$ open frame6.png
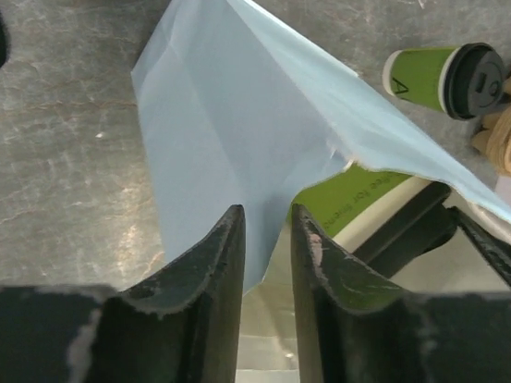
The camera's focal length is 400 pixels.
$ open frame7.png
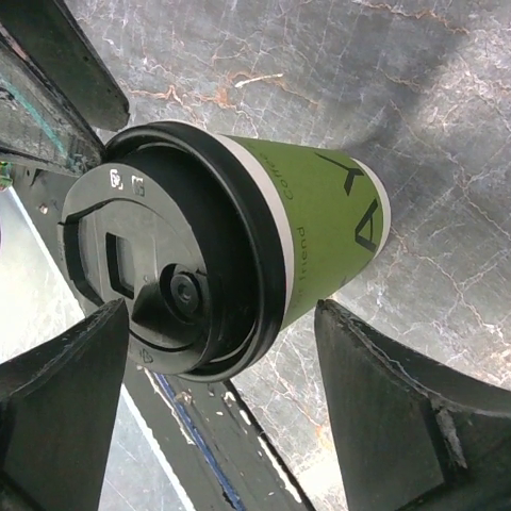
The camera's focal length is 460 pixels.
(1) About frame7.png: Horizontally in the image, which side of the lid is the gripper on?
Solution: right
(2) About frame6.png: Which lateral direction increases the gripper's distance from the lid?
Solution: left
